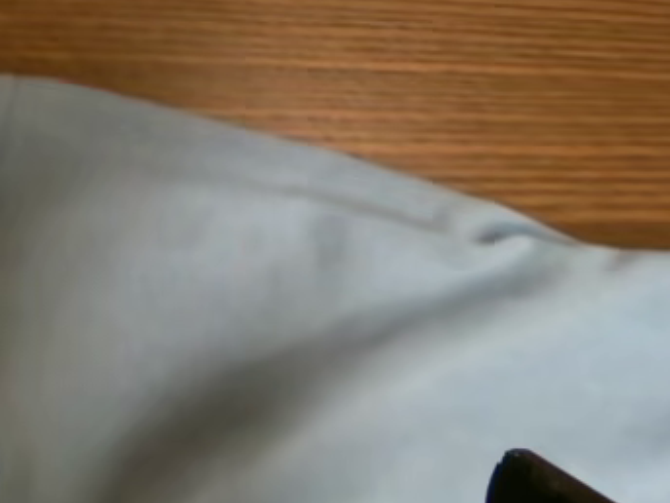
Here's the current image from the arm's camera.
forward reach from the fingertips to the whitish garment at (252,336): 3.0 in
